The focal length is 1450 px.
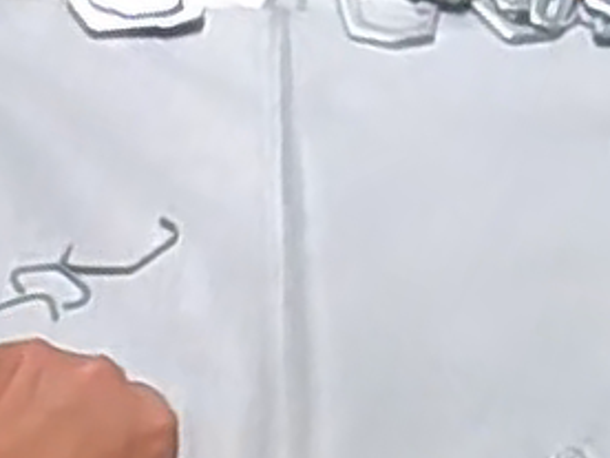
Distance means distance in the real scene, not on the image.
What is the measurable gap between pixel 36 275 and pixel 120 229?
0.119 feet

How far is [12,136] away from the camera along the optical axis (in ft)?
1.843

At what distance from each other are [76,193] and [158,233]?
37 mm

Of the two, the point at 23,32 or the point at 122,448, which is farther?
the point at 23,32

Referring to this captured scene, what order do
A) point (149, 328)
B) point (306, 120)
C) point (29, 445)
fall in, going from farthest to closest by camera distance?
point (306, 120) → point (149, 328) → point (29, 445)

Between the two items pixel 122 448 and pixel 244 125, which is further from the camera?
pixel 244 125

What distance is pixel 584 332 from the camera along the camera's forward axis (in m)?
0.531

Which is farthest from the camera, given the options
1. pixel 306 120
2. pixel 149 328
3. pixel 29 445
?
pixel 306 120

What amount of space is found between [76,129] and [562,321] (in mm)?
200

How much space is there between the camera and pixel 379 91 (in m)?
0.586

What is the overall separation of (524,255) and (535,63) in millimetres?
95

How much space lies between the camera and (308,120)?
0.575 metres

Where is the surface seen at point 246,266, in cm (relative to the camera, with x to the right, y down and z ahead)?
(-2.2, 1.4, 53.5)

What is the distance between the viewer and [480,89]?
590 mm

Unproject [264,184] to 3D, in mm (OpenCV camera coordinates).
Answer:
(-16, -17, 556)

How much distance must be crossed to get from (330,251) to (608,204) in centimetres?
11.1

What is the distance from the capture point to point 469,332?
52.7 centimetres

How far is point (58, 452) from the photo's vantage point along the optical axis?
1.291 ft

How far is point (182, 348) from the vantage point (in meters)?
0.517

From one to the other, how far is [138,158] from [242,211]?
0.155 ft

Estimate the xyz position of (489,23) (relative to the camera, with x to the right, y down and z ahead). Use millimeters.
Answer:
(77, -86, 610)

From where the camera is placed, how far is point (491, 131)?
0.580 m
